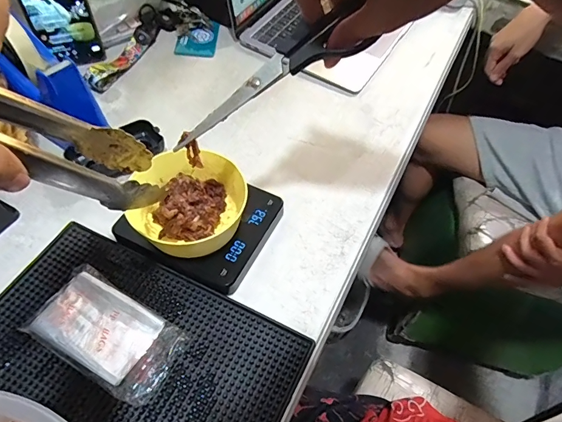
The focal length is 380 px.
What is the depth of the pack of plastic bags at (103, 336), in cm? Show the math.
Edges: (50, 297), (165, 379)
Actual span ~ 13.0 cm
Apparent span = sqrt((165 - 50)**2 + (379 - 297)**2) = 141 px
Distance = focal length * actual span / apparent span = 380 * 13.0 / 141 = 35.0 cm
